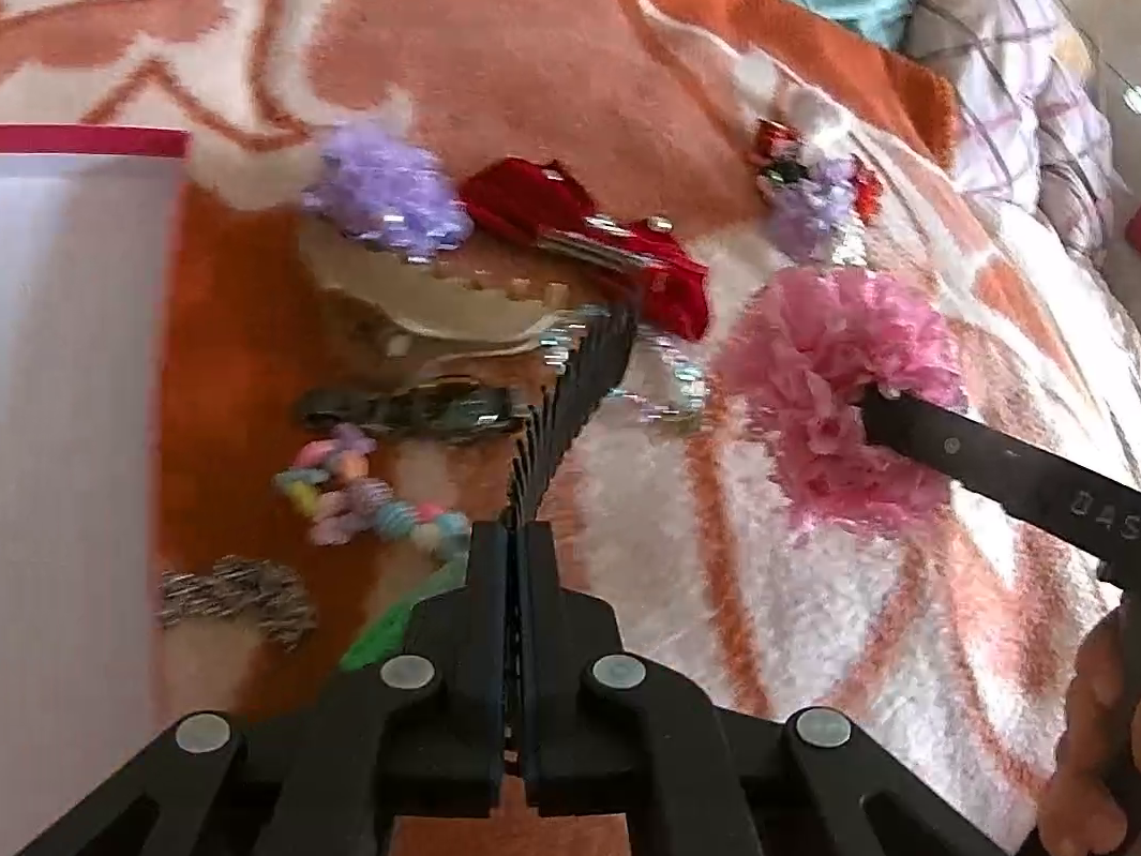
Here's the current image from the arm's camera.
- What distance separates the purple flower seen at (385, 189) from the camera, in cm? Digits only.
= 25.8
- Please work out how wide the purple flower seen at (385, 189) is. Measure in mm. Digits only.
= 73
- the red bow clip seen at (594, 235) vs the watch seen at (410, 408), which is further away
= red bow clip
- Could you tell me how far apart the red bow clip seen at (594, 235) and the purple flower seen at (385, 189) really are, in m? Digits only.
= 0.098
